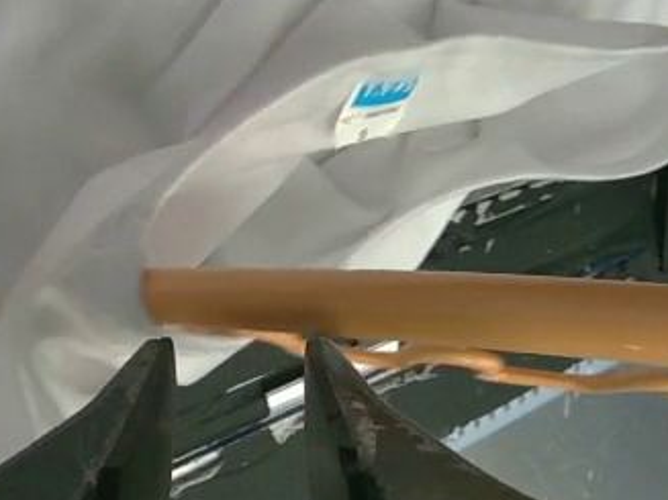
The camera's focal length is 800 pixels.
Question: What distance separates the spot at (203, 11) from the camera, in inches? Just the number.
Answer: 10.2

Question: How much distance lies between the spot at (164, 62) and the spot at (172, 147), point to point, in inches? Just the number.
Answer: 3.1

Question: For the spot at (411, 258) and the spot at (172, 147), which is farther from the camera?
Answer: spot at (411, 258)

Question: Is distance camera to the spot at (311, 237) smaller than 4 inches?
Answer: No.

Question: is the spot at (164, 62) behind the spot at (164, 229) depth-wise
Answer: Yes.

Question: What's the camera depth reading for the spot at (597, 96), in inches? Just the number.
Answer: 11.2

